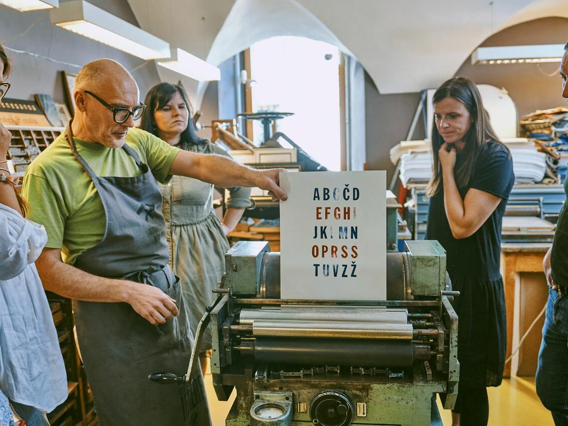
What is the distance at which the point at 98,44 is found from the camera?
4.57 metres

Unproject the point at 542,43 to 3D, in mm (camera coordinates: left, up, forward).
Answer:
(-2911, 1917, 5664)

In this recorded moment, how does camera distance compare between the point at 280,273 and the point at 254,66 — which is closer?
the point at 280,273

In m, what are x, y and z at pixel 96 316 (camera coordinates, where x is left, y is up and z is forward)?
(0.58, -0.32, 1.49)

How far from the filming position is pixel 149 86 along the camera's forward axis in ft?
18.4

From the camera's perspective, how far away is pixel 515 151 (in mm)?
3304

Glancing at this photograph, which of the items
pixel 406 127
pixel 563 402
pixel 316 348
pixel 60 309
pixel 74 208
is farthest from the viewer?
pixel 406 127

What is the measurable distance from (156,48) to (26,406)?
8.67 feet

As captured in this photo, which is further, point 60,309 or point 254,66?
point 254,66

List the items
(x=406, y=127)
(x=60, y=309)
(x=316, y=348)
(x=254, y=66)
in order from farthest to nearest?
1. (x=254, y=66)
2. (x=406, y=127)
3. (x=60, y=309)
4. (x=316, y=348)

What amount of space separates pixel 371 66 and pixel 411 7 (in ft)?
2.79

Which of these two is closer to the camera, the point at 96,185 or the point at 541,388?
the point at 96,185

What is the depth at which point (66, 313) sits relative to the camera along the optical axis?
2.33 metres

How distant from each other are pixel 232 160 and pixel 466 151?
97cm

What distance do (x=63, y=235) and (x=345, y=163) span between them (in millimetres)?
5765

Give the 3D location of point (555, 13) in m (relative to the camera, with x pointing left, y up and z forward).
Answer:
(-2.98, 2.19, 5.52)

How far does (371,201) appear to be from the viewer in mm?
1234

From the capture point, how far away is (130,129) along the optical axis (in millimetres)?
1714

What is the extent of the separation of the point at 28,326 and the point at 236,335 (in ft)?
1.90

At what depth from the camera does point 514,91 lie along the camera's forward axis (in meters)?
5.70

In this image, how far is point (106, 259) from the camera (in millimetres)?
1464

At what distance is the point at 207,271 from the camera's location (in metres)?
2.43

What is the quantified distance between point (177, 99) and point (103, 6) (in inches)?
118
